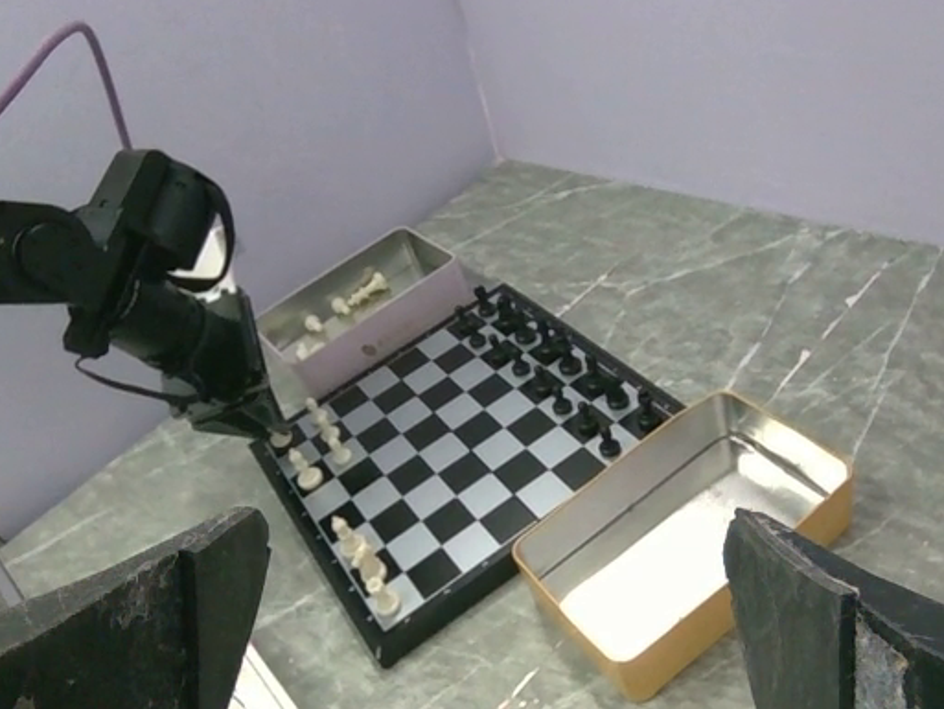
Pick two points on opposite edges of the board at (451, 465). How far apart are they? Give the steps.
Actual size: about 27.9 cm
Endpoints: (315, 560), (610, 356)
Size in pixels = sqrt((610 - 315)^2 + (560 - 356)^2) = 359 px
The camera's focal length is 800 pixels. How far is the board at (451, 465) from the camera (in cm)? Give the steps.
Depth = focal length * actual size / size in pixels = 800 * 27.9 / 359 = 62.2 cm
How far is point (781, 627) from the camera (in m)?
0.118
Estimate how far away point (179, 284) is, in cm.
54.8
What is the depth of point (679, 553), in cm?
52.2
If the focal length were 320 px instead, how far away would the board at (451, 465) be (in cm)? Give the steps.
Depth = focal length * actual size / size in pixels = 320 * 27.9 / 359 = 24.9 cm
